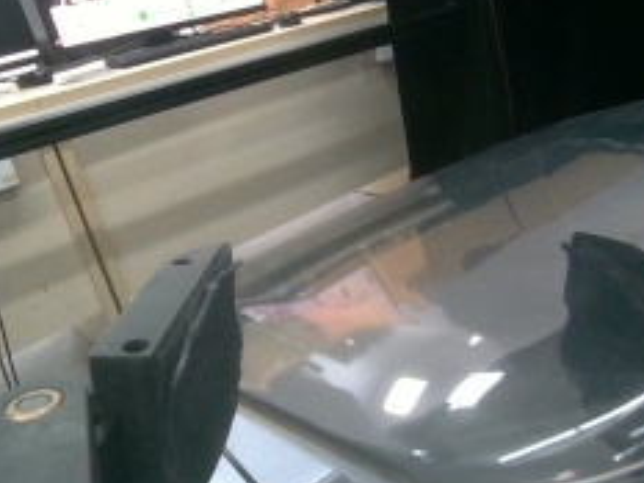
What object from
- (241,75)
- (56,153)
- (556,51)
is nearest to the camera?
(241,75)

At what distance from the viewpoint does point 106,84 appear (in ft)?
4.231

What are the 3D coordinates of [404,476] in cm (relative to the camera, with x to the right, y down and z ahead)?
(1.2, 3.3, 8.4)

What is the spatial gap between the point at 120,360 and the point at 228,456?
0.229m

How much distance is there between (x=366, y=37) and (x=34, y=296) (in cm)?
88.5

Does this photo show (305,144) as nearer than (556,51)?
No

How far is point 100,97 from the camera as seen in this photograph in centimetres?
98.7

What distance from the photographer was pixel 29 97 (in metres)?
1.248

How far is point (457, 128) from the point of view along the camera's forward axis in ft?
4.665

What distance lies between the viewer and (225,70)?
3.452 ft

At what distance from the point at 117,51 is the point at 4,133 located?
31.07 inches

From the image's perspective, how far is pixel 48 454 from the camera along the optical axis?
6.1 centimetres

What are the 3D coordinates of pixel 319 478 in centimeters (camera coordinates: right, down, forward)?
(-0.1, 10.2, 25.7)

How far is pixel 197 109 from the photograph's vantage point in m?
1.445

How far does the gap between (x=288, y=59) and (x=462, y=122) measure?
1.649ft

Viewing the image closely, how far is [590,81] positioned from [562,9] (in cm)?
17.4

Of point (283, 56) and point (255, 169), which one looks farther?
point (255, 169)

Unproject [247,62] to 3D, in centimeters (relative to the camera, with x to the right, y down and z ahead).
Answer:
(-13.1, -31.9, 107.4)

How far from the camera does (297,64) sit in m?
1.133

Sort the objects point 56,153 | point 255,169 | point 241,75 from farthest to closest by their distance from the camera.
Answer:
point 255,169
point 56,153
point 241,75

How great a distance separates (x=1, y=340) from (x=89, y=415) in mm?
1360

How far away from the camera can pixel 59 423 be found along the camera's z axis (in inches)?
2.60
